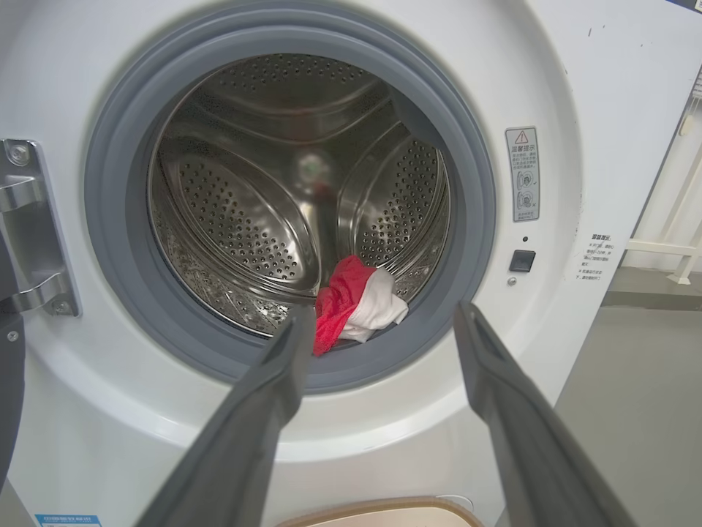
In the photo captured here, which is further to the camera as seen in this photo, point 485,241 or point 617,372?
point 617,372

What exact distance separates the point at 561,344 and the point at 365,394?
0.211 m

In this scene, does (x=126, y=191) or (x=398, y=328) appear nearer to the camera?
(x=126, y=191)

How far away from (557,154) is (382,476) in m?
0.390

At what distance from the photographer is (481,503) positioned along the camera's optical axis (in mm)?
462

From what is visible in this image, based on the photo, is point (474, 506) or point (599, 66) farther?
point (474, 506)

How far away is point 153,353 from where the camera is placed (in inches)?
13.34

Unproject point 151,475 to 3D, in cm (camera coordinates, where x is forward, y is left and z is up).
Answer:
(38.1, 20.5, -21.8)

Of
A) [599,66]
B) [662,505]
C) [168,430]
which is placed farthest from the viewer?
[662,505]

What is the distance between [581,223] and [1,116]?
443mm

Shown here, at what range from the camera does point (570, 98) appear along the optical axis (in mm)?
248

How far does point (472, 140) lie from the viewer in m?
0.271

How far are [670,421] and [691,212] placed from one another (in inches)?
30.24

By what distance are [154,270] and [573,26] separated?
0.390 meters

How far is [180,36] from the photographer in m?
0.229

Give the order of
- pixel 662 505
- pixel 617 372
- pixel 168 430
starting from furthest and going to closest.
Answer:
pixel 617 372 > pixel 662 505 > pixel 168 430

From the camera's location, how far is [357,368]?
36.6cm

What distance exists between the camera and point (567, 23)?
0.735 ft

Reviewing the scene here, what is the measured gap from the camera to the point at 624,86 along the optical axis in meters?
0.245

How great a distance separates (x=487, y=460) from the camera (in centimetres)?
42.3

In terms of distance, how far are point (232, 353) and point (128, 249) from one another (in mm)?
137

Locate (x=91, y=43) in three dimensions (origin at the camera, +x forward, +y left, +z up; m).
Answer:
(0.229, 0.166, 0.140)

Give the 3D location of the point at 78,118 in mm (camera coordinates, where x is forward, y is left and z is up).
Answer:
(250, 186, 99)
